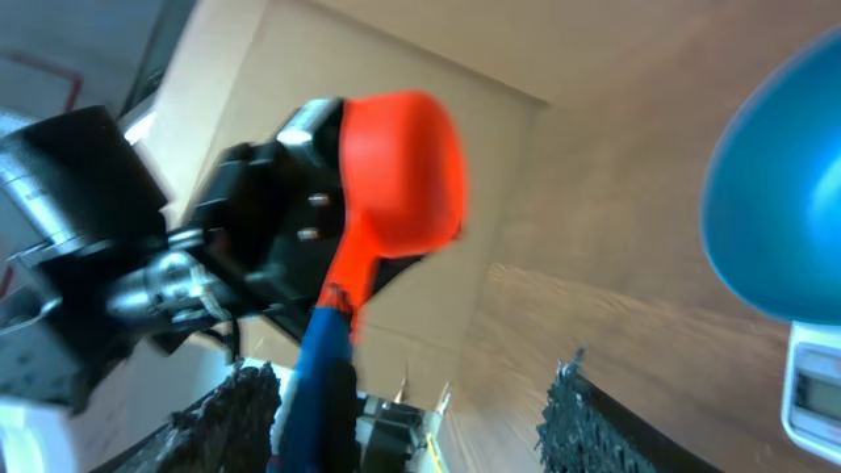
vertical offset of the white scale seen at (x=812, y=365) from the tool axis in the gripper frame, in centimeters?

down 11.5 cm

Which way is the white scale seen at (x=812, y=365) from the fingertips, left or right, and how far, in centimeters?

right 24.9 cm

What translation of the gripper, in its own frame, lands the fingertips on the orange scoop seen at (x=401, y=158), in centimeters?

left 0.6 cm, then up 3.5 cm, then forward 6.8 cm

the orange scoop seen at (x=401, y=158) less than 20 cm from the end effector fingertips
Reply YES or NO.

YES

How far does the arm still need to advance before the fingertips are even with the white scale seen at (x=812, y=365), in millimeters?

139 mm

